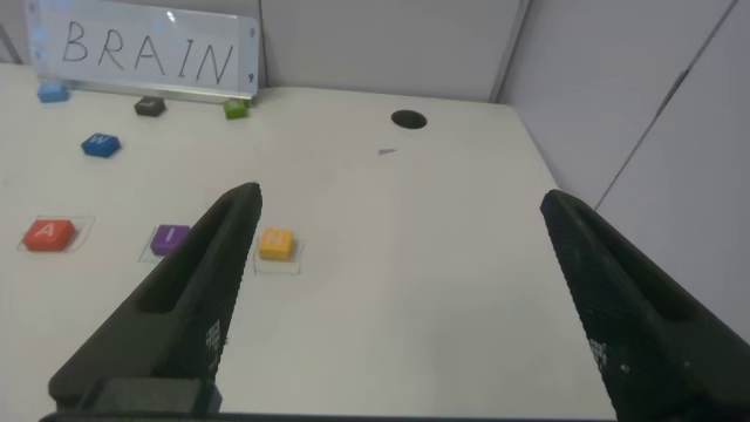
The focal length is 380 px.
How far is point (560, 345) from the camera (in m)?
0.350
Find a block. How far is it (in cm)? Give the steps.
Position in the image: (48, 238)
Endpoints: (49, 220), (49, 251)
Size in the image = 251 − 220 = 31 px
Real size ≈ 3.2 cm
Depth = focal length × real size ÷ size in the image = 380 × 3.2 ÷ 31 = 39.2 cm
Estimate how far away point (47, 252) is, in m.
0.368
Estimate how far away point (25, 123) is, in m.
0.513
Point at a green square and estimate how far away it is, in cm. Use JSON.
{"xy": [236, 110], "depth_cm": 56.3}
